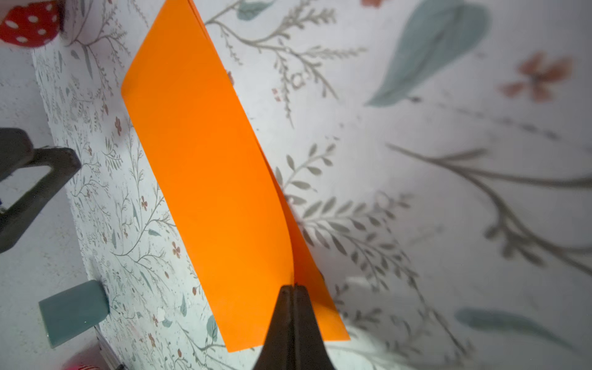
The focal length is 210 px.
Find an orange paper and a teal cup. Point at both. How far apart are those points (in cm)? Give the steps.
Orange paper: at (247, 249), depth: about 12.2 cm
Teal cup: at (77, 309), depth: about 35.2 cm
Difference in the image plane: about 38.1 cm
Depth difference = 35.2 - 12.2 = 23.0 cm
Distance = sqrt(difference in the image plane^2 + depth difference^2) = sqrt(38.1^2 + 23.0^2) = 44.5 cm
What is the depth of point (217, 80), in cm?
11.4
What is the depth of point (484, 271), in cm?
6.2
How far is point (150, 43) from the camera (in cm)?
14.8
